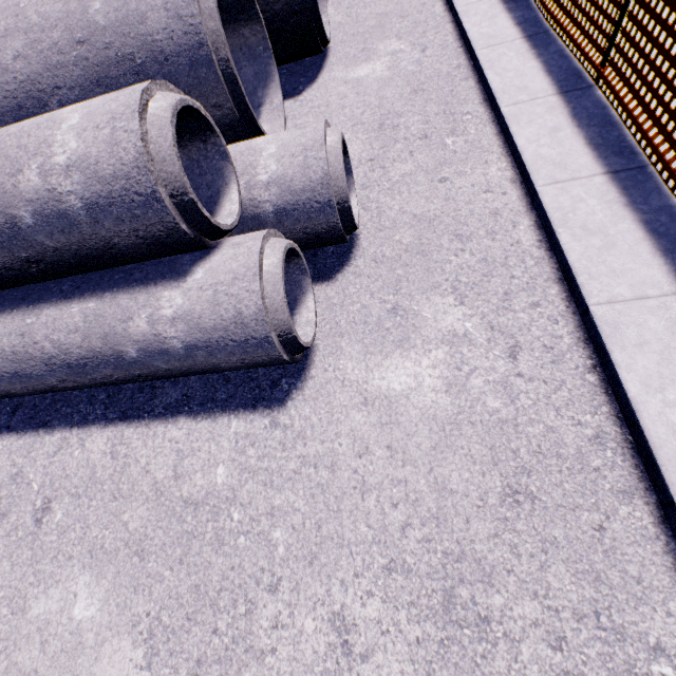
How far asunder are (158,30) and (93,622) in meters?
4.67

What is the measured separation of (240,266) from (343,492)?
170 cm

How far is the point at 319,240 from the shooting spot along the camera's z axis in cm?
310

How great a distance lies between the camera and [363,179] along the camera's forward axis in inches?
149

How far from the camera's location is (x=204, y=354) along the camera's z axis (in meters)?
2.43

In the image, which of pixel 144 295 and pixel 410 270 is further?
pixel 410 270

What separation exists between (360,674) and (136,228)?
2943 mm

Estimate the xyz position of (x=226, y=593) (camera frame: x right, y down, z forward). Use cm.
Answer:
(-74, 169, 223)

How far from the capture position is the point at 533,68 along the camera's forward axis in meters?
3.75

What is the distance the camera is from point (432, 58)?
15.0ft

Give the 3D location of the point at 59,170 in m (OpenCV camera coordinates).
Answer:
(-1.63, -0.98, 1.98)

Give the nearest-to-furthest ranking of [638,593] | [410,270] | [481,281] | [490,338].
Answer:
[638,593] → [490,338] → [481,281] → [410,270]

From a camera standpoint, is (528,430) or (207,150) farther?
(207,150)

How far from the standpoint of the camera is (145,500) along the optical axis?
266 cm

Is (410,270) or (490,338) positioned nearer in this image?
(490,338)

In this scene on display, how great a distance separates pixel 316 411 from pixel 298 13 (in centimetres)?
530

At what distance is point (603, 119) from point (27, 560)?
6.24 metres

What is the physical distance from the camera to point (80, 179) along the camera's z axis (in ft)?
6.48

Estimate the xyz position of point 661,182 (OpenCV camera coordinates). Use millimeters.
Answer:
(2600, -1251, 2715)

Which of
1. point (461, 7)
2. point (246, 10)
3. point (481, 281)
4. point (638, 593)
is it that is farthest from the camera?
point (461, 7)

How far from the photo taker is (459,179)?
3445mm

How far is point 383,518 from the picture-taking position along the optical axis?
7.28ft

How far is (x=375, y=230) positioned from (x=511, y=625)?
3118 millimetres
